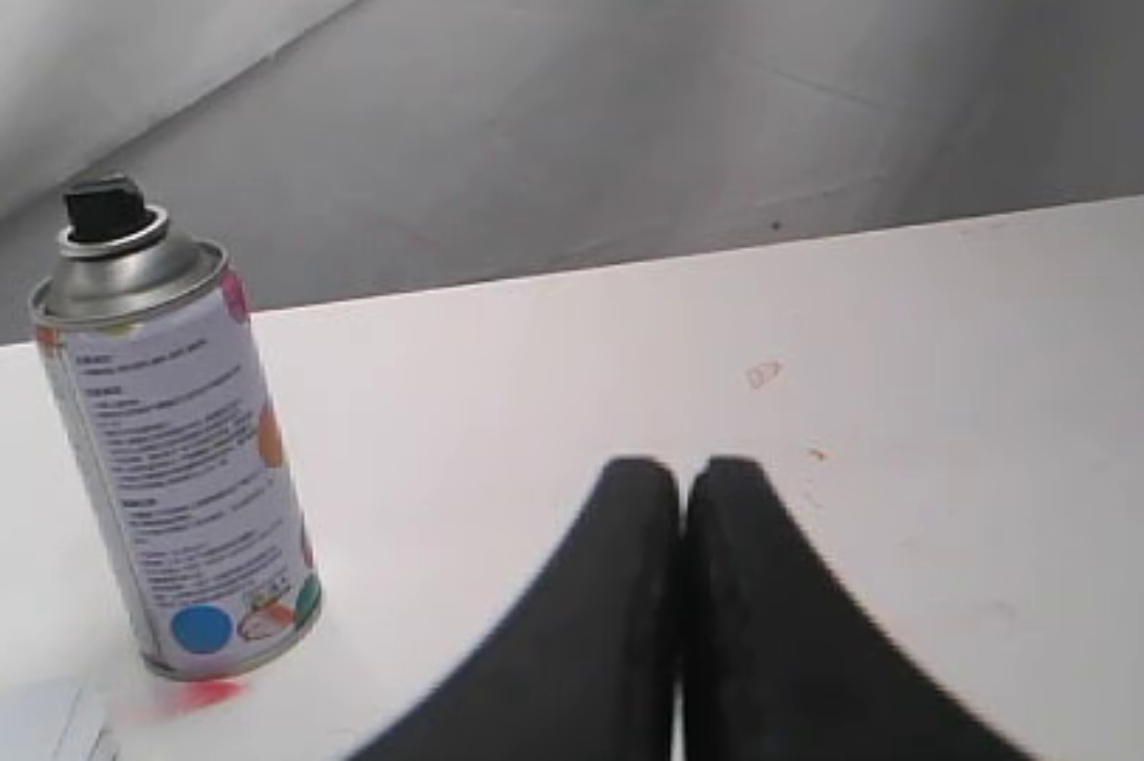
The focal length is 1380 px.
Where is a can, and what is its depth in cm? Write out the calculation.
Position in the image: (142, 319)
Opposite edges: (98, 181), (247, 666)
Span in pixels = sqrt((247 - 98)^2 + (666 - 181)^2) = 507 px
Actual span ≈ 16.1 cm
Distance = focal length * actual span / span in pixels = 1380 * 16.1 / 507 = 43.8 cm
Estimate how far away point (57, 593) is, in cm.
50.5
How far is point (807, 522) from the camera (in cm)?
48.6
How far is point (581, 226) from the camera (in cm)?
102.2
